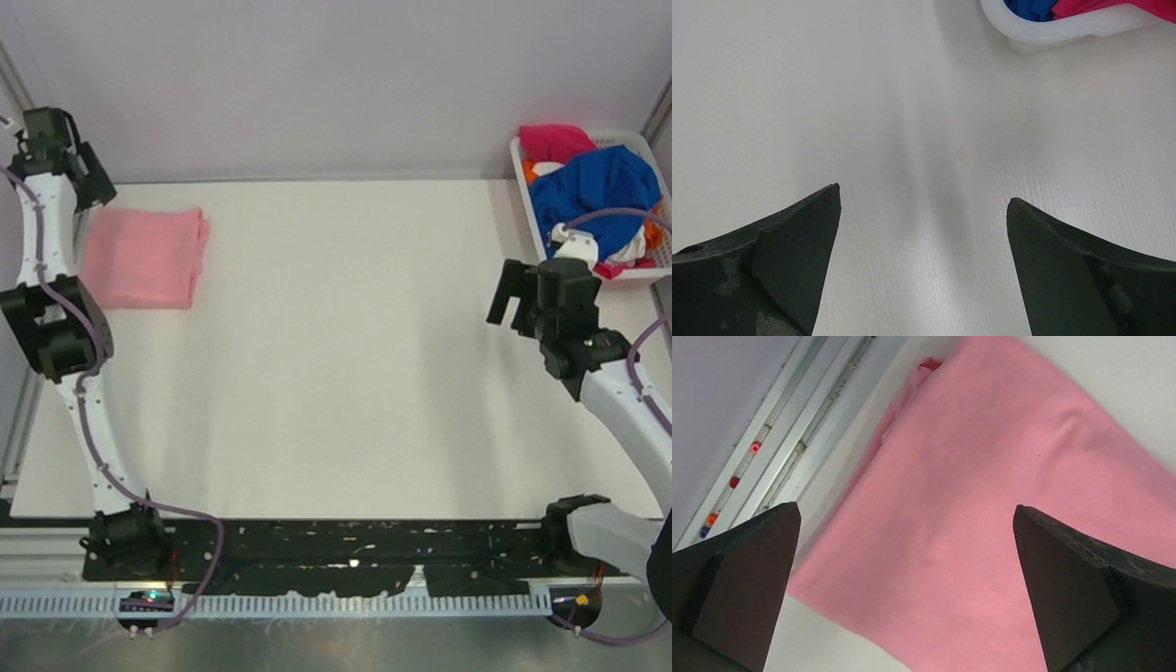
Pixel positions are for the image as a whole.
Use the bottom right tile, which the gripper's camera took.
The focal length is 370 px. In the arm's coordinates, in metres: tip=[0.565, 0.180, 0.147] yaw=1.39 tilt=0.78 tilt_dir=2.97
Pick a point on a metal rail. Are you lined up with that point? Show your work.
Metal rail: pixel (807, 424)
Going straight down, the gripper lands at: (907, 475)
Gap right in the picture ≈ -0.075 m
Gap up in the picture ≈ 0.037 m
Picture right, in the arm's axes = (cos(yaw), sin(yaw)) = (cos(1.39), sin(1.39)) = (0.180, 0.984)
Picture up, in the arm's axes = (-sin(yaw), cos(yaw)) = (-0.984, 0.180)
Move = gap right × picture right + gap up × picture up = -0.075 × (0.180, 0.984) + 0.037 × (-0.984, 0.180) = (-0.050, -0.067) m
Goal = tip + move = (0.565, 0.180) + (-0.050, -0.067) = (0.515, 0.113) m
Distance to move = √((-0.050)² + (-0.067)²) = 0.084 m
Lined up (within 0.02 m)? 0.084 ≥ 0.02, so no
